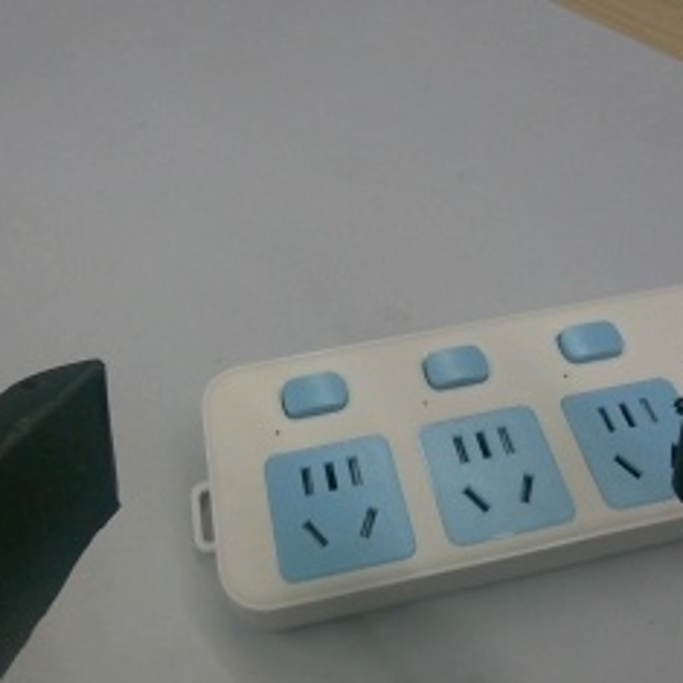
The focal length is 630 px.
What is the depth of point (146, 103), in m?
0.311
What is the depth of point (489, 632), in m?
0.171
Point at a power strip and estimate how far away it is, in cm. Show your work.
Pixel: (440, 460)
Edge pixels: (459, 326), (509, 574)
Size in pixels = √((509 - 459)² + (574 - 326)²) = 253 px
Real size ≈ 7.2 cm
Distance = focal length · real size / size in pixels = 630 · 7.2 / 253 = 17.9 cm
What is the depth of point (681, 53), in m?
0.328
